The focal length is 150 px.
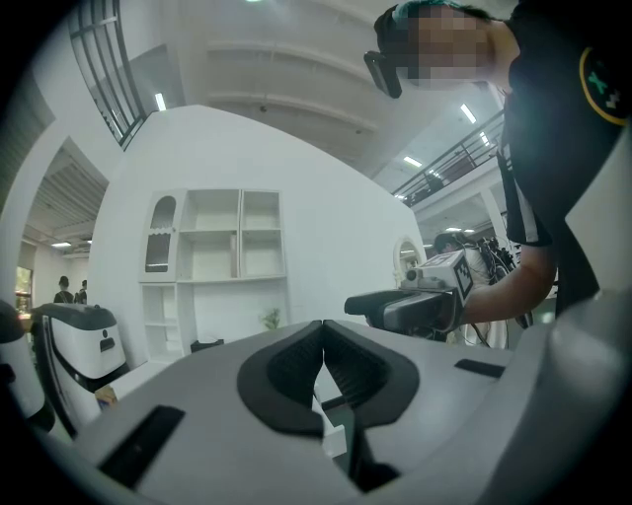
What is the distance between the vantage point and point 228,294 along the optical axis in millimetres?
991

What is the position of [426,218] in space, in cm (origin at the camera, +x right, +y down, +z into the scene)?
(352.9, -99.8, 415.5)

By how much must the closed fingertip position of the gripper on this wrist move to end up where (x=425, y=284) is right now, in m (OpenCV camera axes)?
(0.155, 0.000, 0.083)

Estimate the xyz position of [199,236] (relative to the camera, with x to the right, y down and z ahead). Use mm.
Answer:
(-818, -91, 886)

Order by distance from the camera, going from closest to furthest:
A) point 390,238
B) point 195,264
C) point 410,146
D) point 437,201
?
point 195,264, point 390,238, point 437,201, point 410,146

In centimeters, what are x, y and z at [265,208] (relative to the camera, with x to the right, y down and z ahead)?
(-46.6, -36.7, 127.6)

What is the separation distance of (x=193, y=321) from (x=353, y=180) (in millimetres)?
2167

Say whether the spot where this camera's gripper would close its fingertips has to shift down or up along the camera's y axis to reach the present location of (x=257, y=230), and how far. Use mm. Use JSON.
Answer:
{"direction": "up", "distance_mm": 182}

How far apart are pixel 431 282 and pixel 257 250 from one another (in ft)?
3.84

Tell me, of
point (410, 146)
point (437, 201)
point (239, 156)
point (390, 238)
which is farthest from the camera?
point (410, 146)

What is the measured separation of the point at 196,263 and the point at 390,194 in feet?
8.08

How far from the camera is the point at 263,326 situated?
1.02m

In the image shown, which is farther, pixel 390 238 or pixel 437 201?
pixel 437 201

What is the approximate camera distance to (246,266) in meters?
1.09

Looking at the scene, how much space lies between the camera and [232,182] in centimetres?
120.0

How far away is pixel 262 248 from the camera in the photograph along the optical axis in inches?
46.33

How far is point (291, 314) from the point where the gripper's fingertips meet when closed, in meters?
0.90

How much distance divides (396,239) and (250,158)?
1.96 metres

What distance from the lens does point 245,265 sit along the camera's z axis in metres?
1.09

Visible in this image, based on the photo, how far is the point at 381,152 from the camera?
4.92 m

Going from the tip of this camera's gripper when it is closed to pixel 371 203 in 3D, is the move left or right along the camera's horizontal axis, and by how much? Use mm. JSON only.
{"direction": "right", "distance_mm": 687}

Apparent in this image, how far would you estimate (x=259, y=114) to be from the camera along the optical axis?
11.937ft

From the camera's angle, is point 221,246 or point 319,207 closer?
point 221,246

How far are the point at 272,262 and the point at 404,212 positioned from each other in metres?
2.01

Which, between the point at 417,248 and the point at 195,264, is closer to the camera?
the point at 195,264

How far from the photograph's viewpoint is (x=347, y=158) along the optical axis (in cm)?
518.1

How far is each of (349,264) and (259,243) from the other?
84.2 cm
